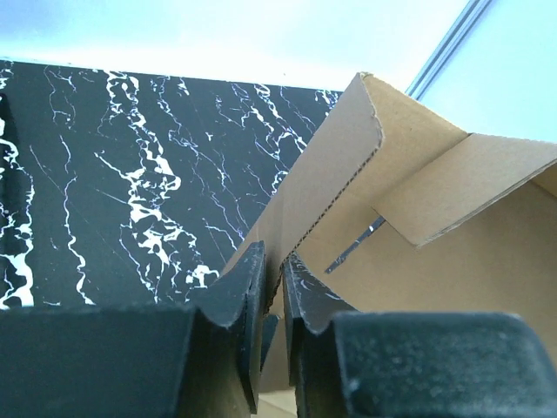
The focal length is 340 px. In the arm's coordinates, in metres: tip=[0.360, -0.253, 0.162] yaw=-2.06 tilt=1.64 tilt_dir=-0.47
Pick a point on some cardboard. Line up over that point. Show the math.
Cardboard: at (449, 266)
Where the gripper would land: (275, 256)
Error right in the picture ≈ 0.132 m
Error up in the picture ≈ 0.042 m (measured in the arm's xy plane; from this camera angle, the point appears below the landing spot)
Picture right, in the arm's axes = (cos(yaw), sin(yaw)) = (cos(-2.06), sin(-2.06)) = (-0.470, -0.883)
Picture up, in the arm's axes = (-sin(yaw), cos(yaw)) = (0.883, -0.470)
Move = error right × picture right + error up × picture up = 0.132 × (-0.470, -0.883) + 0.042 × (0.883, -0.470) = (-0.025, -0.136) m
Target = tip + move = (0.360, -0.253) + (-0.025, -0.136) = (0.335, -0.389) m
Distance to move = √((-0.025)² + (-0.136)²) = 0.138 m
Already lined up (within 0.02 m)? 0.138 ≥ 0.02, so no
